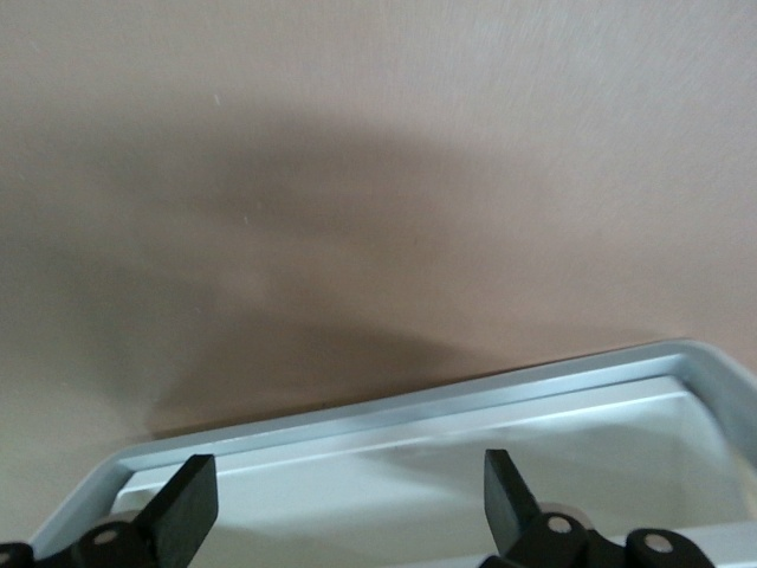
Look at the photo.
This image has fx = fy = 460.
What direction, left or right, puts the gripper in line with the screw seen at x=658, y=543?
My answer: right.

